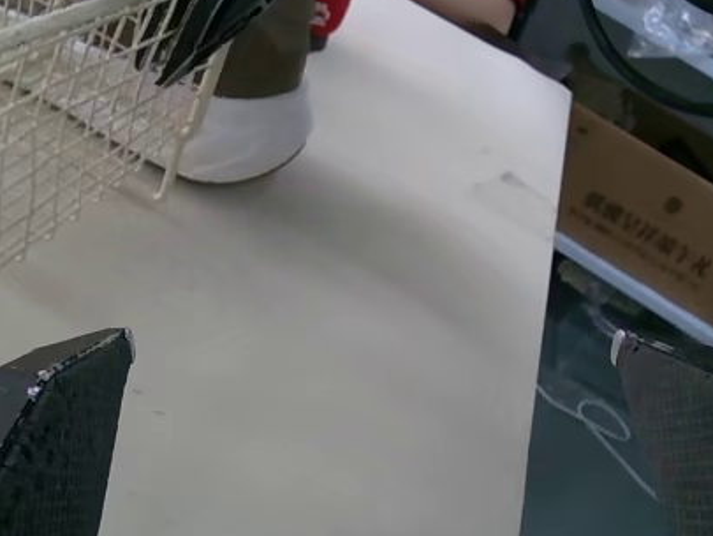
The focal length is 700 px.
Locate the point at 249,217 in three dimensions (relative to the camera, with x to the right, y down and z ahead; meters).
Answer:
(-0.049, -0.023, 0.318)

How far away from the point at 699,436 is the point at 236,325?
201 millimetres

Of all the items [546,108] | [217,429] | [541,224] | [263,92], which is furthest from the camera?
[546,108]

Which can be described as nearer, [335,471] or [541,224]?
[335,471]

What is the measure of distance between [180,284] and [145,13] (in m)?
0.101

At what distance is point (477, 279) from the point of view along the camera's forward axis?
0.369 meters

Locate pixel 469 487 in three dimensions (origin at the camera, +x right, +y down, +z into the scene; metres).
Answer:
(0.042, 0.081, 0.256)

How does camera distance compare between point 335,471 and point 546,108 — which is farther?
point 546,108

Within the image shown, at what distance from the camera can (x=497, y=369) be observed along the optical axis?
1.045 feet

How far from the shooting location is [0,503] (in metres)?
0.059

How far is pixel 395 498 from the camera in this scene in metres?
0.236

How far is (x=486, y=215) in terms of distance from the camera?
0.428 m

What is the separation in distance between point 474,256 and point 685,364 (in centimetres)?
30.0

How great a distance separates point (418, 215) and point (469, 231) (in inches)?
1.33

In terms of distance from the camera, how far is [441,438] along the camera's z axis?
26.9 cm

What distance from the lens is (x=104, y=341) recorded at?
0.282 feet

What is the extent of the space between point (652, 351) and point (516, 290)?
29.0 cm

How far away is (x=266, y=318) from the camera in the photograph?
0.275m

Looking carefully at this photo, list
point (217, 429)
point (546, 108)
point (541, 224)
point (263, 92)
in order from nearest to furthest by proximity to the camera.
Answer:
1. point (217, 429)
2. point (263, 92)
3. point (541, 224)
4. point (546, 108)

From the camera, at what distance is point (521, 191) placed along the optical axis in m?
0.478

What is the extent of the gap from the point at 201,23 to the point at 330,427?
0.473ft

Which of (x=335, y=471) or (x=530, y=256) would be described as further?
(x=530, y=256)

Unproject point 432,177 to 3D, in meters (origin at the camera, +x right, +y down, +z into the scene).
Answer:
(0.046, -0.055, 0.430)
